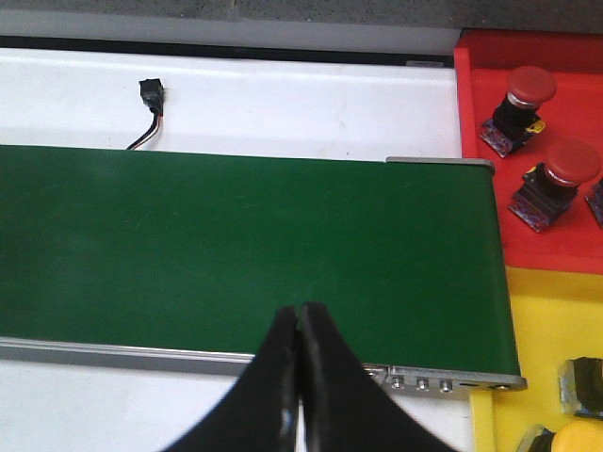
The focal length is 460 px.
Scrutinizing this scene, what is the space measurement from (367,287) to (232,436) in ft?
0.793

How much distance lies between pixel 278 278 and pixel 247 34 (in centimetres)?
29.1

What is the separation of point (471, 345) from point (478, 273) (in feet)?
0.154

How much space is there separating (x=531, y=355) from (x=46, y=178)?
1.236ft

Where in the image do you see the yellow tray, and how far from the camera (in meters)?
(546, 330), 0.345 meters

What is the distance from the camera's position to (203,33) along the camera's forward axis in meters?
0.486

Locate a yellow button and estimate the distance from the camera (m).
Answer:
(570,438), 0.247 m

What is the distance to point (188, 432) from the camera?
65mm

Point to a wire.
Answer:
[155, 124]

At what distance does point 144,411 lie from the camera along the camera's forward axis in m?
0.330

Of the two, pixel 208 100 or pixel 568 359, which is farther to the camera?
pixel 208 100

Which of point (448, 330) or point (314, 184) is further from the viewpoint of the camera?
point (314, 184)

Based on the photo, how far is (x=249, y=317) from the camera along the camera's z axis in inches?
11.47

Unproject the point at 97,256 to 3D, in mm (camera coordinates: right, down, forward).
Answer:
(-135, 28, 315)

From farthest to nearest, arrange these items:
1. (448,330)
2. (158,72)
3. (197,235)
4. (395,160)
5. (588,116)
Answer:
(158,72) > (588,116) > (395,160) > (197,235) > (448,330)

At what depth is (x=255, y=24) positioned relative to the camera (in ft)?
1.526

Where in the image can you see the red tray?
[537, 160]

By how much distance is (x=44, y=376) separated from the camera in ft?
1.128

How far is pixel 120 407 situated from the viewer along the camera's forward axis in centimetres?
33.2

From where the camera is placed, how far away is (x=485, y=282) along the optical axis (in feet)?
0.976

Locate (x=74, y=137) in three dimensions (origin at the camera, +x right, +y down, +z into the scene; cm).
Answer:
(-21.6, -7.6, 45.3)
